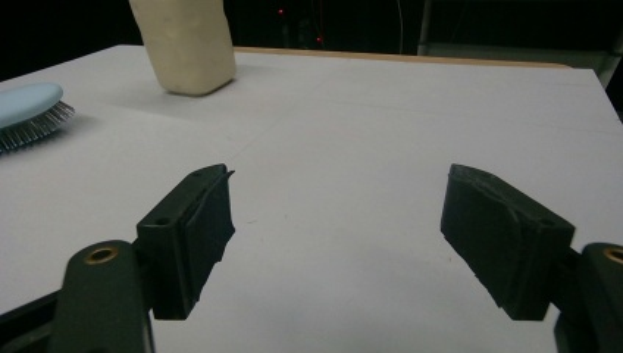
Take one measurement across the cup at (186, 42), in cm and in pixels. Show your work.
Real size ≈ 9.8 cm
Opposite edges: (147, 52), (230, 32)
Apparent size = √((230 − 147)² + (52 − 32)²) = 85 px
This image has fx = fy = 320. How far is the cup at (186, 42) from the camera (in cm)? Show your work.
Distance from the camera = focal length × real size / apparent size = 320 × 9.8 / 85 = 36.9 cm
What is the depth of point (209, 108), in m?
0.355
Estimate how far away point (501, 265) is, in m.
0.075
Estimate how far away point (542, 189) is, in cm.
20.5
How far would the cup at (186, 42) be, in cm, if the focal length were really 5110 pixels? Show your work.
Distance from the camera = focal length × real size / apparent size = 5110 × 9.8 / 85 = 589.2 cm
